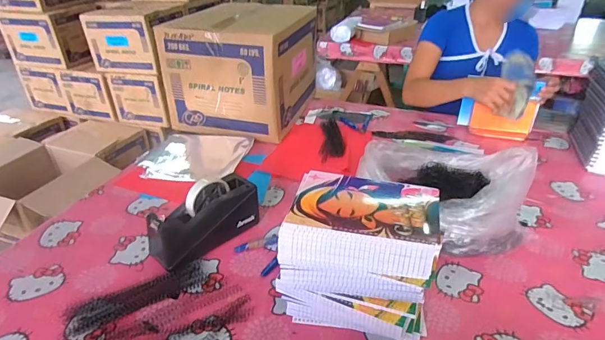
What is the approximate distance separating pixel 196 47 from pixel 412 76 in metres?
0.696

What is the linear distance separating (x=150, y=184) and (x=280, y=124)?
385 millimetres

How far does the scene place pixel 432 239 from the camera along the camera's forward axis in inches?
19.37

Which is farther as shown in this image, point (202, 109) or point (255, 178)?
point (202, 109)

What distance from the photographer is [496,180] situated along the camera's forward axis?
2.293 feet

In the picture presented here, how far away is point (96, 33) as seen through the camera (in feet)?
7.944

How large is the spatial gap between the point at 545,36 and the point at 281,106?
205.3cm

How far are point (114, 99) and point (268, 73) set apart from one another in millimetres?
1840

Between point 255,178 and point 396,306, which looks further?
point 255,178

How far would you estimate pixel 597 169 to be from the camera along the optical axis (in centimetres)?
98.6

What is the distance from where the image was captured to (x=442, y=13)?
1.360 metres

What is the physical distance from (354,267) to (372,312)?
7.4cm

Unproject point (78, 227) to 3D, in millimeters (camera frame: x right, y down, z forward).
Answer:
(-455, 117, 812)

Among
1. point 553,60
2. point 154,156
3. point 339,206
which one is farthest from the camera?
point 553,60

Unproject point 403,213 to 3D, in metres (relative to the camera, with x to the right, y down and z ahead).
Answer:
(0.138, 0.060, 0.548)

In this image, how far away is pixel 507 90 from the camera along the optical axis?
3.464 feet

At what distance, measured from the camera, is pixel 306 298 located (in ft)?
2.000

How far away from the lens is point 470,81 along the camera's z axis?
1145 millimetres

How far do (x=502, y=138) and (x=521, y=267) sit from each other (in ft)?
1.854

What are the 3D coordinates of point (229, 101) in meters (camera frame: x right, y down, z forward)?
(-0.204, -0.190, 1.113)

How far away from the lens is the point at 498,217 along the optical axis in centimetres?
67.9

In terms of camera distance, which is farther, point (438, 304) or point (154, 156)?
point (154, 156)

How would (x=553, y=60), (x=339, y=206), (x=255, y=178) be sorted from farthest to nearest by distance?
(x=553, y=60) > (x=255, y=178) > (x=339, y=206)
